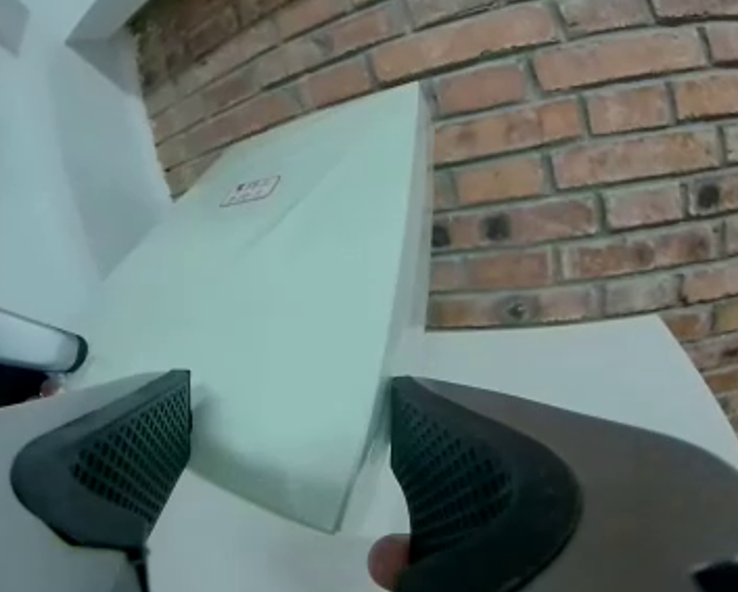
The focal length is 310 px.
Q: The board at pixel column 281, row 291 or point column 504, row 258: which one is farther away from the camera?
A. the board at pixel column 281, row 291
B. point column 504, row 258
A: B. point column 504, row 258
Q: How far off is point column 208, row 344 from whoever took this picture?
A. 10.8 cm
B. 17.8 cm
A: A. 10.8 cm
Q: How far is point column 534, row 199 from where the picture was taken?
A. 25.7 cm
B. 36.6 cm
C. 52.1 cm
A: B. 36.6 cm
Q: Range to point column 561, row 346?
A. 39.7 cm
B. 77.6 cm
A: A. 39.7 cm
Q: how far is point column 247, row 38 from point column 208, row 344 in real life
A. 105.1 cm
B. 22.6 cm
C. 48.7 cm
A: C. 48.7 cm
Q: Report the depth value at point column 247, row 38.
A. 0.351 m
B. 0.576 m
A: A. 0.351 m
